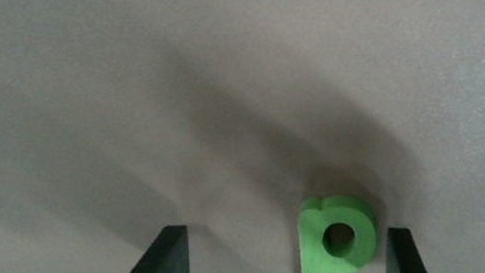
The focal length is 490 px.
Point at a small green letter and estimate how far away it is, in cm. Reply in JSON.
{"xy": [328, 256], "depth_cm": 15.0}
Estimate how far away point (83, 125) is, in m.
0.150
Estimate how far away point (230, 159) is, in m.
0.152
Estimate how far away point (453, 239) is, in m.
0.158
